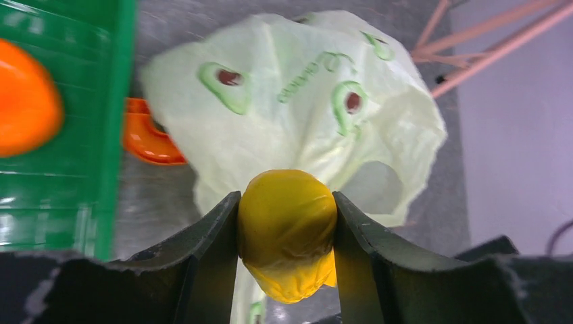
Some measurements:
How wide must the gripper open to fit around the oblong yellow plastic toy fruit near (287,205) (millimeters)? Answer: 39 millimeters.
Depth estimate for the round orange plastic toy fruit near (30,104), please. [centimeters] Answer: 19.8 centimeters.
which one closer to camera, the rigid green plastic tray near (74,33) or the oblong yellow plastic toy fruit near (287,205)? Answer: The oblong yellow plastic toy fruit.
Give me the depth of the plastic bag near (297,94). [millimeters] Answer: 286 millimeters.
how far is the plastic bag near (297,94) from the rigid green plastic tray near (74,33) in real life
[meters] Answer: 0.210 meters.
